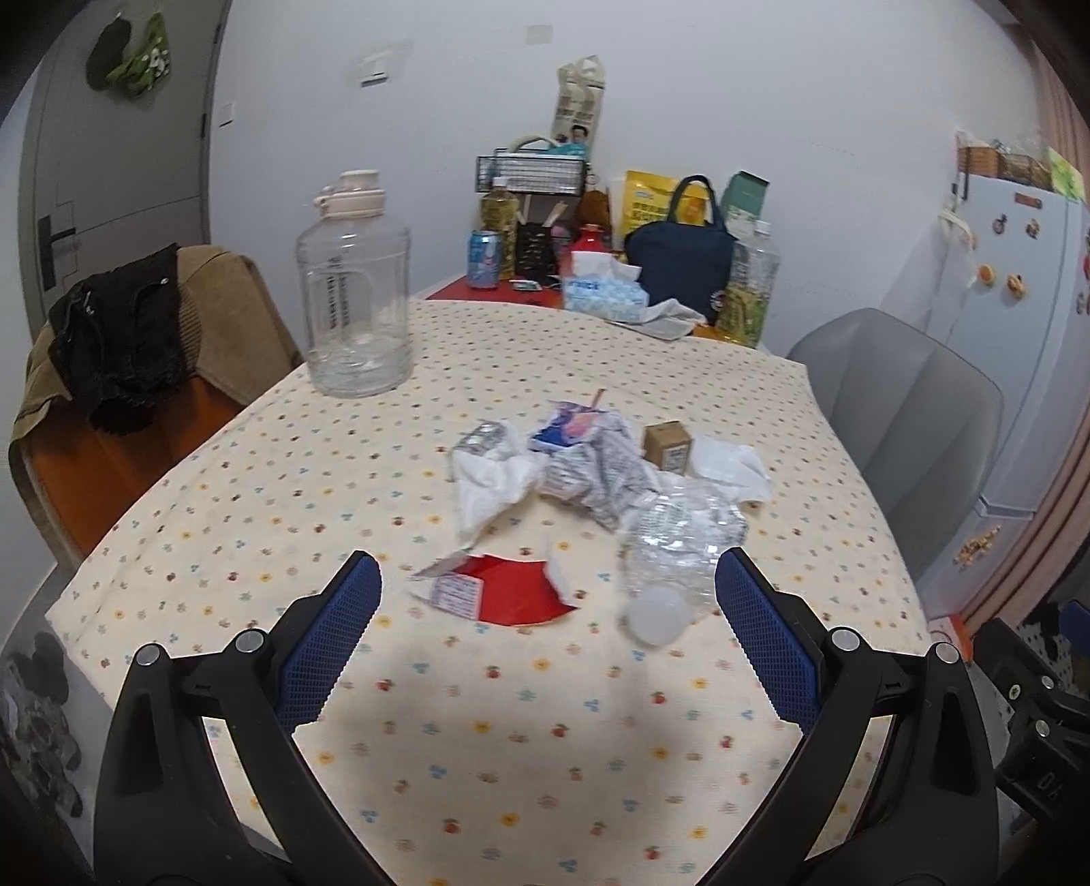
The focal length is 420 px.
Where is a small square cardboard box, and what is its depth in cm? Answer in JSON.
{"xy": [667, 444], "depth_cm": 30.1}
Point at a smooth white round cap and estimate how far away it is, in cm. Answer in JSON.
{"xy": [660, 613], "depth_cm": 19.3}
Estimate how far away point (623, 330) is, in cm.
63.9
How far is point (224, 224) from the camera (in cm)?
108.7
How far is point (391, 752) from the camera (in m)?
0.14
